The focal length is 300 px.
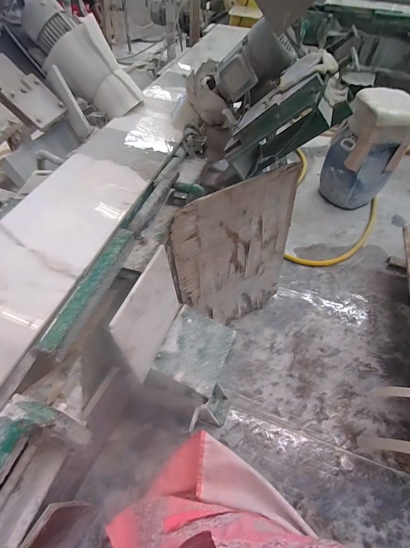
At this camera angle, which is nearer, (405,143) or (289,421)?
(289,421)

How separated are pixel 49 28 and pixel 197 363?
128.4 cm

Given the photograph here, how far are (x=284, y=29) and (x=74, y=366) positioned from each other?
96.4 cm

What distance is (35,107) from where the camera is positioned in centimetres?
106.5

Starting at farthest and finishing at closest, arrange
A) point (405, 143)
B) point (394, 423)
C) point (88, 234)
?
1. point (405, 143)
2. point (394, 423)
3. point (88, 234)

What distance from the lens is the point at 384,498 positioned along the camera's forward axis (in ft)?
3.570

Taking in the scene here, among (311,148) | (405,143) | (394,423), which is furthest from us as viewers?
(311,148)

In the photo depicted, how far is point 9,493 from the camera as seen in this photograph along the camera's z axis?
585mm

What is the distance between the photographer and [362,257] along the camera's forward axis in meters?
1.809

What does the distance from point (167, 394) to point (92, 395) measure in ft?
0.811

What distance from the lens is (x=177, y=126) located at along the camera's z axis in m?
1.139

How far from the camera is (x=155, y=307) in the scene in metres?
0.904

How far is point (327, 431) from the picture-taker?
1.239m

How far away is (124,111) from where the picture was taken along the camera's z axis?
1.167 meters

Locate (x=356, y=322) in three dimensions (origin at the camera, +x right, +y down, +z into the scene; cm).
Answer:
(78.6, 24.9, 153.7)

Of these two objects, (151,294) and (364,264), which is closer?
(151,294)

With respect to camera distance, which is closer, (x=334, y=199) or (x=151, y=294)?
(x=151, y=294)

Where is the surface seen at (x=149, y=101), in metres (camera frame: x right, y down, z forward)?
(-0.242, -0.750, 1.293)

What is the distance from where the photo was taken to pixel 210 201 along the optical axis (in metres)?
0.937

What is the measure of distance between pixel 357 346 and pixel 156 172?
4.064 feet

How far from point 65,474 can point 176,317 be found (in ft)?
1.896

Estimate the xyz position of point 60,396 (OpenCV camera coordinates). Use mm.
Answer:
(-337, 287, 693)

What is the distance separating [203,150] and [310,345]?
1023 mm
